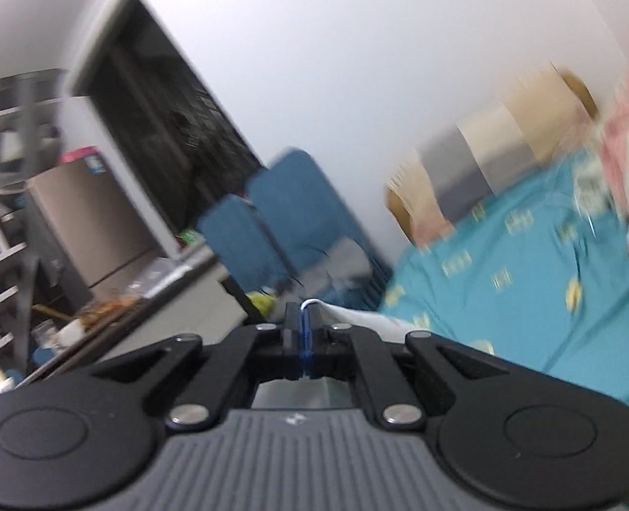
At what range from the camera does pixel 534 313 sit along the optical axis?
498 mm

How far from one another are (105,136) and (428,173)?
206.2cm

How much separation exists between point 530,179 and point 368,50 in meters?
0.764

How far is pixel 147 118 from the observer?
6.249 ft

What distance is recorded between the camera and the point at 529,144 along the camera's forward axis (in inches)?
34.98

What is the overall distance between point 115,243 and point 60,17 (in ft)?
4.917

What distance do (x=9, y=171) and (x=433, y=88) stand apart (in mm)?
2783

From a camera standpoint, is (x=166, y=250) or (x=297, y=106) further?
(x=166, y=250)

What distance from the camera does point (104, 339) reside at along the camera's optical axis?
68.5cm

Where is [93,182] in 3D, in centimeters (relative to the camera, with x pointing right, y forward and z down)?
(-137.7, 193.9, -43.2)

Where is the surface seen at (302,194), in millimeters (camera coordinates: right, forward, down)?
(-53, 1555, -263)

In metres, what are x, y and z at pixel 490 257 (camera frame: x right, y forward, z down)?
(0.390, 0.742, 0.010)

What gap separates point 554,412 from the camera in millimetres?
53

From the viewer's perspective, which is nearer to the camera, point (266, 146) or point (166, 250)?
point (266, 146)

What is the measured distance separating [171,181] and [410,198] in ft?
4.805

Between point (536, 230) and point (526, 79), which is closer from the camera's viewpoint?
point (536, 230)

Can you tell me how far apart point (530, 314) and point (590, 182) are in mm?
372

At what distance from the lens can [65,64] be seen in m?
1.874

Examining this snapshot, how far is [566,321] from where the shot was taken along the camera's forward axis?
0.426m

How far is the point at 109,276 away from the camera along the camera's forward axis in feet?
6.057

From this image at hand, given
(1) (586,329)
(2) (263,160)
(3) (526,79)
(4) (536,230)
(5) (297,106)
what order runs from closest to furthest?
(1) (586,329)
(4) (536,230)
(3) (526,79)
(5) (297,106)
(2) (263,160)

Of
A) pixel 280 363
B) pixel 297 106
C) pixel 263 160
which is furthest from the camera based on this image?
pixel 263 160

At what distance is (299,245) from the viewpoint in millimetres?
1618
